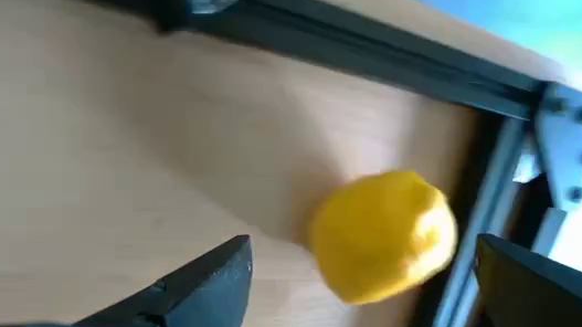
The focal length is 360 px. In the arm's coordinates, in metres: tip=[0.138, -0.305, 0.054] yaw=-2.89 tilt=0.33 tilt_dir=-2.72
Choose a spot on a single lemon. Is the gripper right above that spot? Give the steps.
Single lemon: pixel (384, 235)
Spot straight below the gripper: (325, 215)
Error right in the picture ≈ 0.016 m
Error up in the picture ≈ -0.003 m
Picture right, in the arm's axes = (cos(yaw), sin(yaw)) = (cos(-2.89), sin(-2.89)) = (-0.969, -0.249)
Picture up, in the arm's axes = (-sin(yaw), cos(yaw)) = (0.249, -0.969)
Move = error right × picture right + error up × picture up = 0.016 × (-0.969, -0.249) + (-0.003) × (0.249, -0.969) = (-0.016, -0.001) m
New position = tip + move = (0.138, -0.305) + (-0.016, -0.001) = (0.122, -0.306) m
Length of the move = √((-0.016)² + (-0.001)²) = 0.016 m
Lined up (within 0.02 m)? 0.016 < 0.02, so yes
